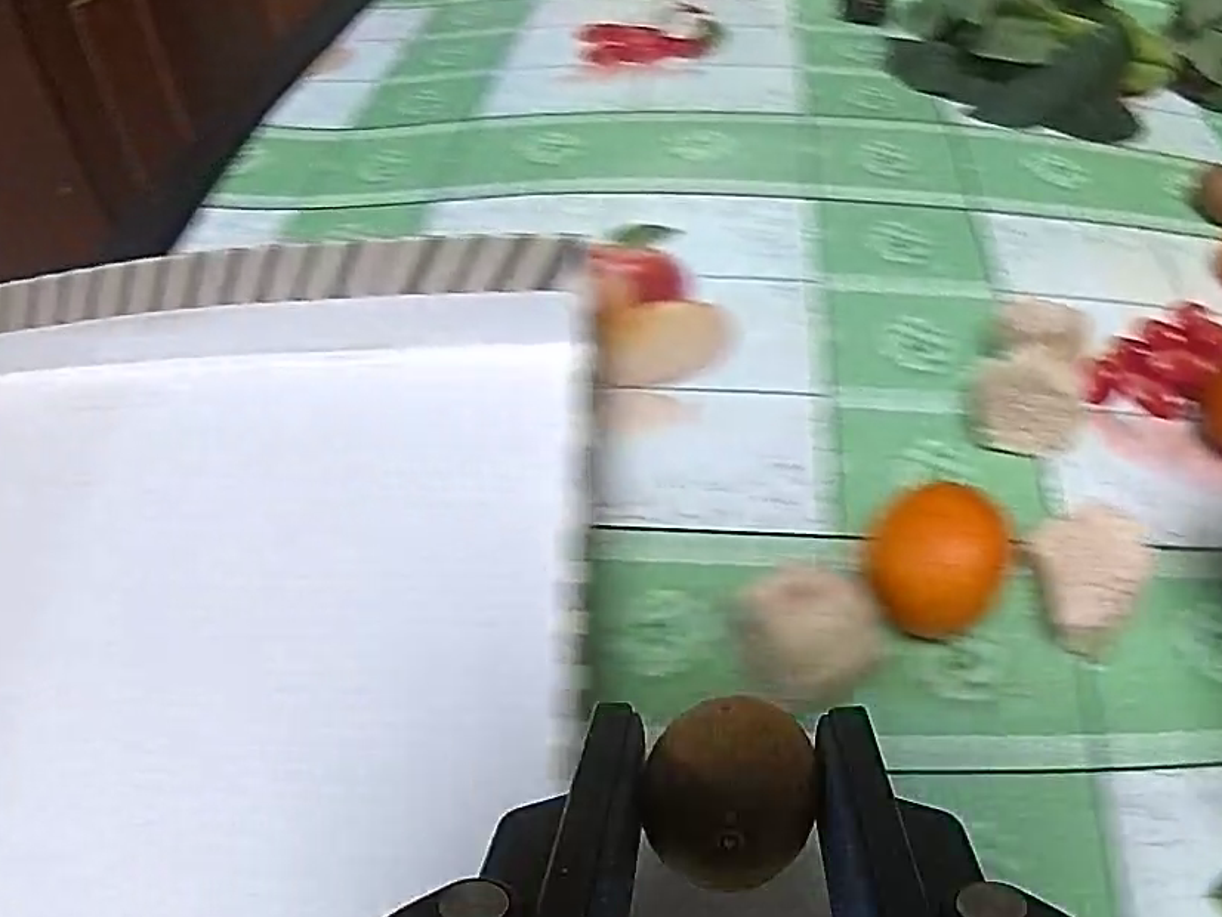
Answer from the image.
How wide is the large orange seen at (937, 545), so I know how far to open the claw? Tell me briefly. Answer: Around 0.031 meters, I'd say.
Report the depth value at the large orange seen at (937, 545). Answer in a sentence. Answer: The depth is 0.184 meters.
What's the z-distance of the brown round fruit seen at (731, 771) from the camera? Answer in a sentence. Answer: That's 0.108 meters.
